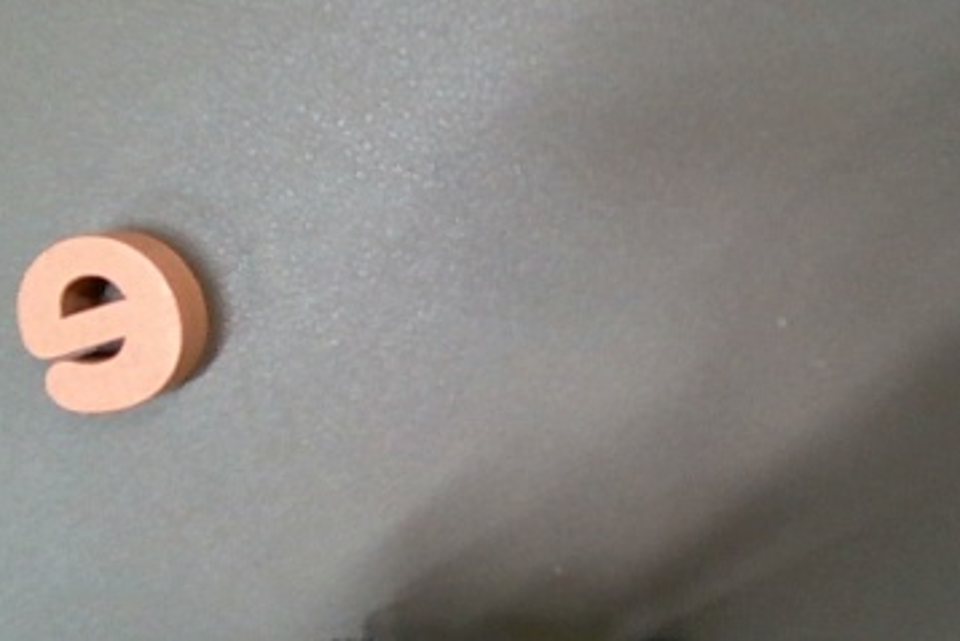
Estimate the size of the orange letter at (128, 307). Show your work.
Actual span ≈ 2.7 cm
Edge pixels: (35, 356), (194, 273)
Apparent span = √((194 - 35)² + (356 - 273)²) = 179 px
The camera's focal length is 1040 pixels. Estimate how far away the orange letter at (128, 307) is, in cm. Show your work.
Distance from the camera = focal length × actual span / apparent span = 1040 × 2.7 / 179 = 15.7 cm
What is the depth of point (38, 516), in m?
0.167
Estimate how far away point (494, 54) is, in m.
0.142
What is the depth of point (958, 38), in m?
0.133
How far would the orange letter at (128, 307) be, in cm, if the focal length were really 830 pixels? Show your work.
Distance from the camera = focal length × actual span / apparent span = 830 × 2.7 / 179 = 12.5 cm
